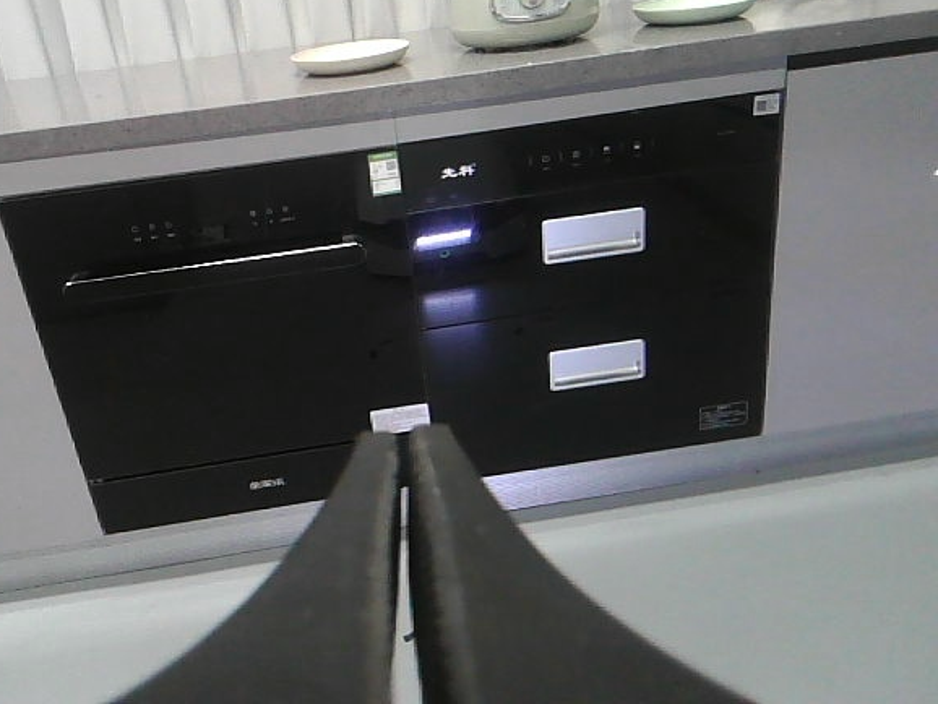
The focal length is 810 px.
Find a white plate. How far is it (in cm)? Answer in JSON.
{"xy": [374, 59], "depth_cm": 124.4}
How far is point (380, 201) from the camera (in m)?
1.22
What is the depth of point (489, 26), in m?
1.25
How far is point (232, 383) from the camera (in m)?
1.31
